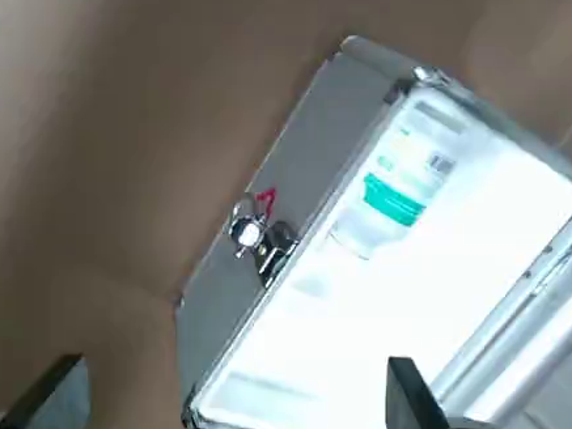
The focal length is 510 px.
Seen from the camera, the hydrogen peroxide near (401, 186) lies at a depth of 262 mm.
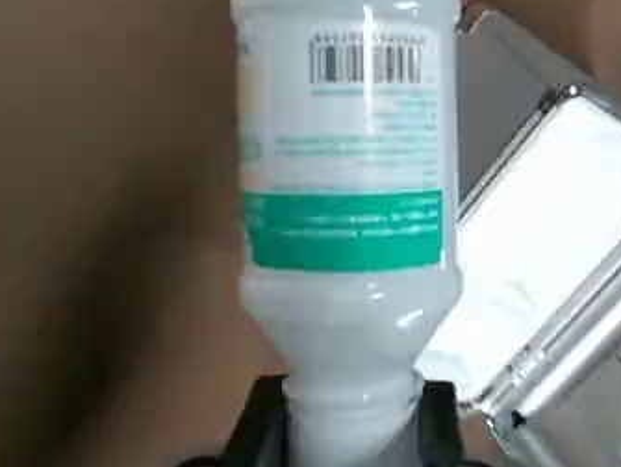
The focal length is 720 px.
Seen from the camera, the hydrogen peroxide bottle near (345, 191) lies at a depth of 125 mm.
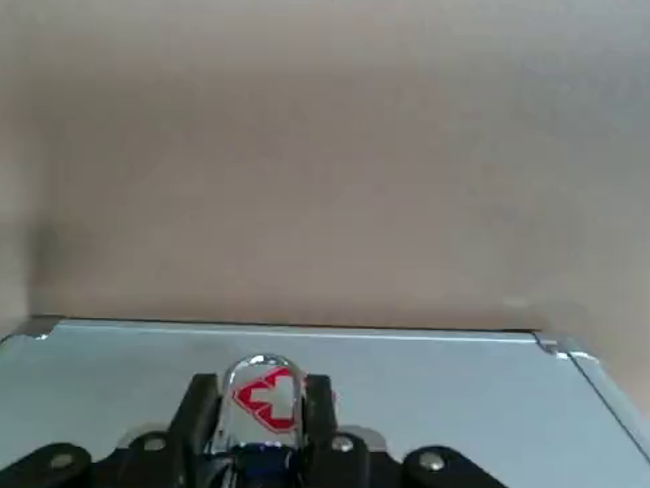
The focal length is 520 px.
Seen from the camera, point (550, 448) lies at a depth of 163 mm.
